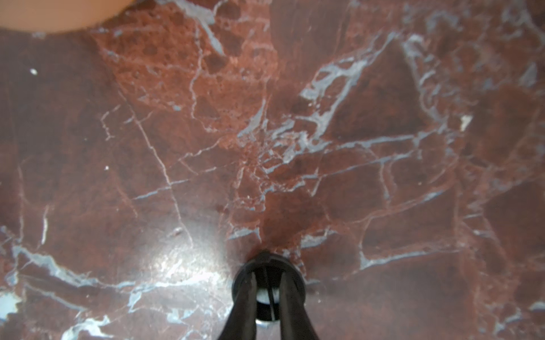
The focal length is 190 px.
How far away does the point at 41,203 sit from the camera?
0.318 ft

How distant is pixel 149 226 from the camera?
97 millimetres

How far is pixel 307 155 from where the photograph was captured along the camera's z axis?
0.293 feet

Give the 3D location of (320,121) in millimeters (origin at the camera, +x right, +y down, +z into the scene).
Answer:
(25, -21, 87)

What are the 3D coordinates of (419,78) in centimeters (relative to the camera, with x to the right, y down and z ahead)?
(6.7, -3.8, 8.3)

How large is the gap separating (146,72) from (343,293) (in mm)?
138

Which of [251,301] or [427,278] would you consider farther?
[427,278]

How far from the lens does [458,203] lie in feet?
0.296

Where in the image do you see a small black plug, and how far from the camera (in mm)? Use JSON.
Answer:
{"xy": [266, 264], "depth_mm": 93}

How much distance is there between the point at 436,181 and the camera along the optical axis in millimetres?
89

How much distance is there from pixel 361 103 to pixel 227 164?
0.066 metres

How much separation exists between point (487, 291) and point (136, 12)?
20.7 cm

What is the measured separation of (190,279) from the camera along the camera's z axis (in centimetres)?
10.0

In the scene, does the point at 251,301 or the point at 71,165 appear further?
the point at 71,165

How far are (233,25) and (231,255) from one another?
100mm

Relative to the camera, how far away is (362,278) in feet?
0.319

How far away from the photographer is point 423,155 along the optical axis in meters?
0.088
